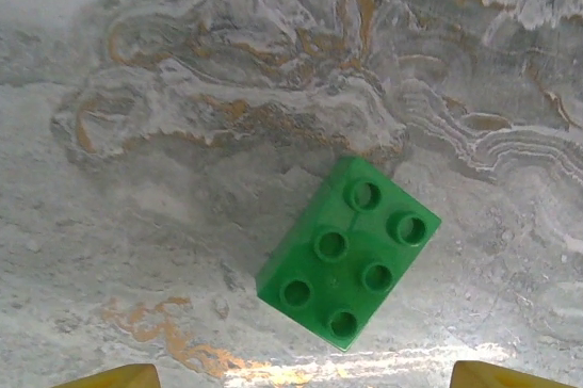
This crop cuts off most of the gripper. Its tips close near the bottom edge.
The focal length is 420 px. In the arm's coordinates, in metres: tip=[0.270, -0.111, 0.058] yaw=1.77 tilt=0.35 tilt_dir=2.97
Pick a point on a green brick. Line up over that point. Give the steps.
Green brick: at (347, 252)
Where the gripper would land: (284, 318)
Offset right in the picture ≈ 0.015 m
Offset up in the picture ≈ 0.025 m
Picture right, in the arm's axes = (cos(yaw), sin(yaw)) = (cos(1.77), sin(1.77)) = (-0.198, 0.980)
Picture up, in the arm's axes = (-sin(yaw), cos(yaw)) = (-0.980, -0.198)
Move = offset right × picture right + offset up × picture up = 0.015 × (-0.198, 0.980) + 0.025 × (-0.980, -0.198) = (-0.027, 0.010) m
Goal = tip + move = (0.270, -0.111) + (-0.027, 0.010) = (0.243, -0.101) m
Length of the move = √((-0.027)² + 0.010²) = 0.029 m
Lined up already (within 0.02 m)? 0.029 ≥ 0.02, so no
